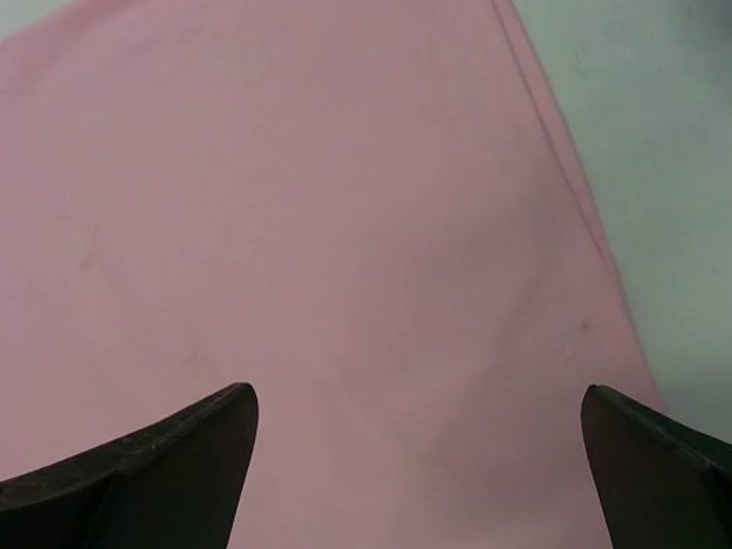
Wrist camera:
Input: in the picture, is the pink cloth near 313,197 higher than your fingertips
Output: yes
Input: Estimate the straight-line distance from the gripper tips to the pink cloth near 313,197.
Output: 18.8 cm
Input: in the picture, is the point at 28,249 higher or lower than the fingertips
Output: higher
